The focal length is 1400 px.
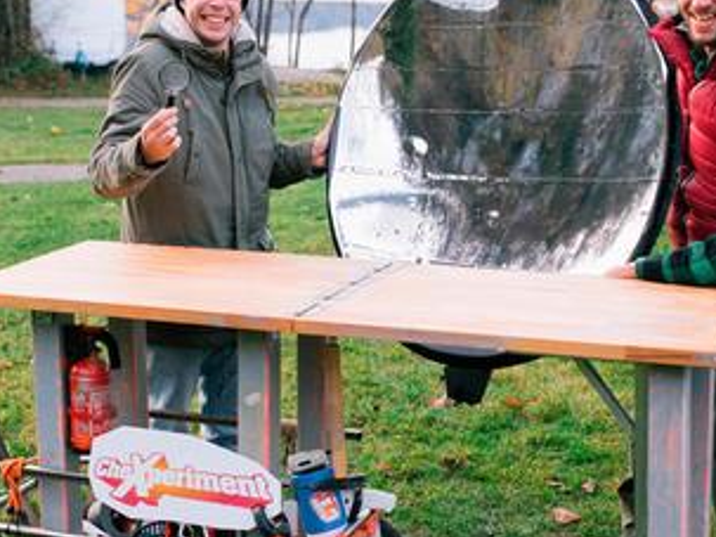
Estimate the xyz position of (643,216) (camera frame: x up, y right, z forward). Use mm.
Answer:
(144, 791, 3878)

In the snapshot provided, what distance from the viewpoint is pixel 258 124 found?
4081mm

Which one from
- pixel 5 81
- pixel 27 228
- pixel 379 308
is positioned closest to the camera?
pixel 379 308

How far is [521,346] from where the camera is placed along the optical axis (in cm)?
291

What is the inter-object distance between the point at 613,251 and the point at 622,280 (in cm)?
40

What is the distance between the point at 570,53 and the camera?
4181 millimetres

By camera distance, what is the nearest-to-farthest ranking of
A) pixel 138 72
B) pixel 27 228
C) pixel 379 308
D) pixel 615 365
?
pixel 379 308
pixel 138 72
pixel 615 365
pixel 27 228

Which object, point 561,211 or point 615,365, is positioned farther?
point 615,365

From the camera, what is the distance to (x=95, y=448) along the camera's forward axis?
3.44 m

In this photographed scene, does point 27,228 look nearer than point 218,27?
No

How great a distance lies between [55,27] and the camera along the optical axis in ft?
104

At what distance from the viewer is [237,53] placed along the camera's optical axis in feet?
13.1

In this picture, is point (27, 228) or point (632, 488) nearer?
point (632, 488)

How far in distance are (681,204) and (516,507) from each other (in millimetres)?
1641

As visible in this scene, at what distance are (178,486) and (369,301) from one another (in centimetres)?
64

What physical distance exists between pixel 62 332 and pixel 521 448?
2.55 meters

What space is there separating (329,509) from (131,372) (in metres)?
0.71

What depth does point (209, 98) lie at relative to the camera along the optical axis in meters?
3.97

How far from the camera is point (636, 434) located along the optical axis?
3.89m

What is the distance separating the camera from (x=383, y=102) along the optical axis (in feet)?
14.6

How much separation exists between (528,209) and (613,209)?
32 centimetres

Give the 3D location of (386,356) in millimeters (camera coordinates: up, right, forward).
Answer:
(-425, 138, 6861)

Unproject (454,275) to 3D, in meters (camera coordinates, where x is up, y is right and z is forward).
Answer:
(-0.02, 0.25, 3.67)
